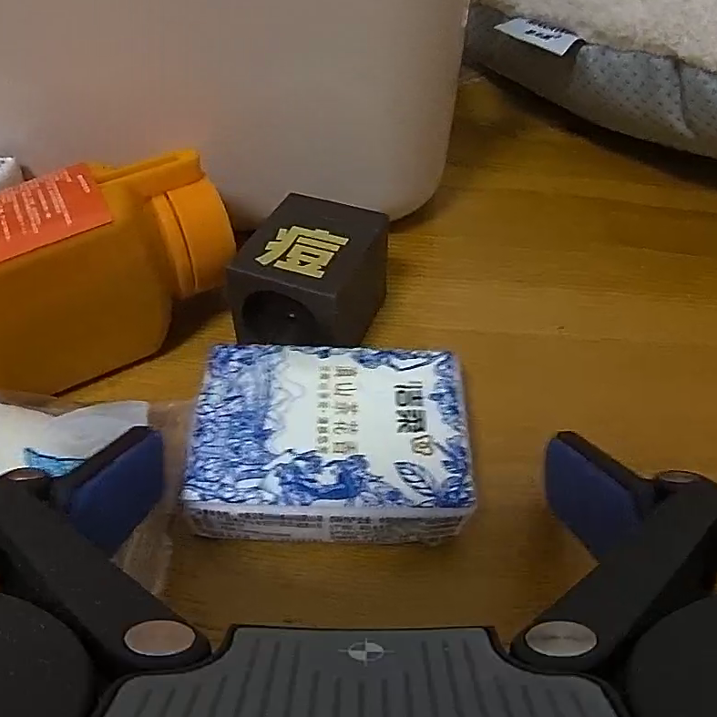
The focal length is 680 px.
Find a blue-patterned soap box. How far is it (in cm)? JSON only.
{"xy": [309, 444], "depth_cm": 13.3}
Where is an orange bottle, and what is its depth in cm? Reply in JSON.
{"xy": [60, 275], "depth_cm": 15.4}
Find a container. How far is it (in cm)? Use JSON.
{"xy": [263, 12], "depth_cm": 17.0}
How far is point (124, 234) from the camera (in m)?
0.16
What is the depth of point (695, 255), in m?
0.23
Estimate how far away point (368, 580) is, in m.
0.14
